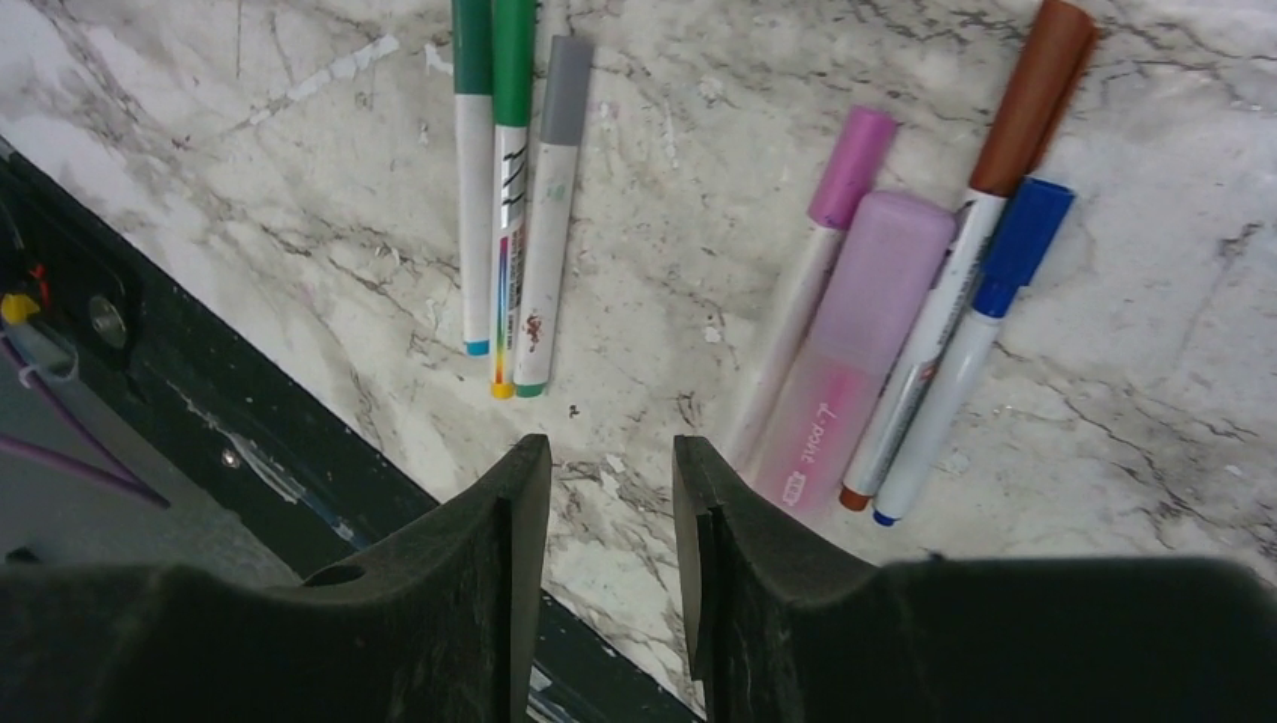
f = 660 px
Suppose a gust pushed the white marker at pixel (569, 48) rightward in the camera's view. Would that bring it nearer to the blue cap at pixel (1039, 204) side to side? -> Yes.
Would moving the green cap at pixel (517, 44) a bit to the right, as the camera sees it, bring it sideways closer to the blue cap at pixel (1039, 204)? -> Yes.
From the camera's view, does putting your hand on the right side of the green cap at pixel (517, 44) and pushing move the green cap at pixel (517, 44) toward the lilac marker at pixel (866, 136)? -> No.
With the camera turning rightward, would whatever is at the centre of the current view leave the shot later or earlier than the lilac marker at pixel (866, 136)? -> Earlier.
